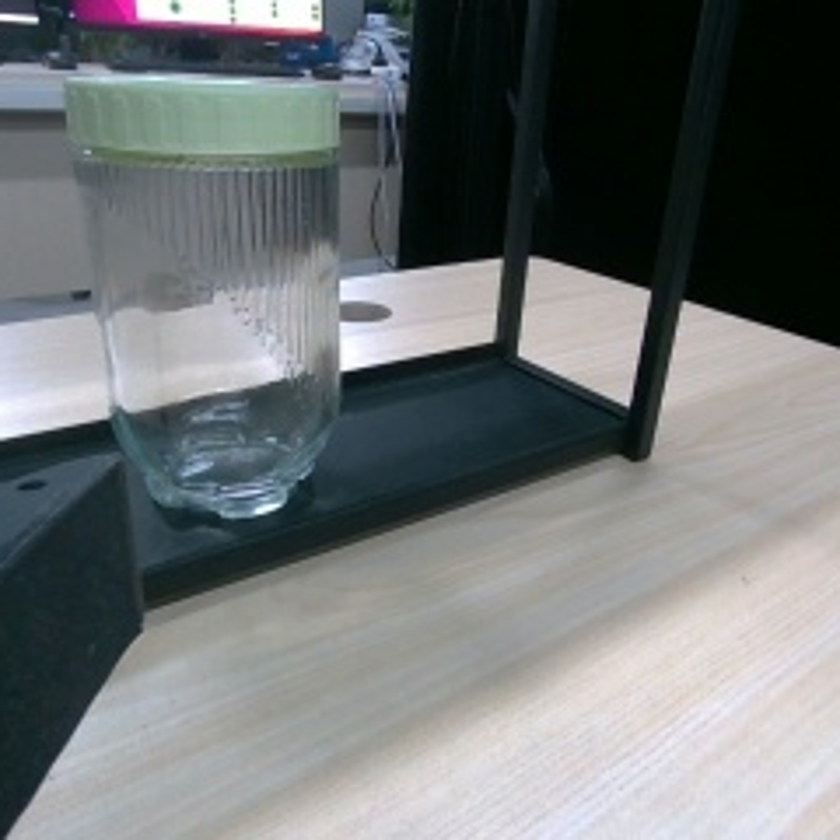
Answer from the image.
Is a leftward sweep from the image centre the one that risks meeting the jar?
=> yes
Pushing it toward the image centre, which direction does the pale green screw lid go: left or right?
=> right
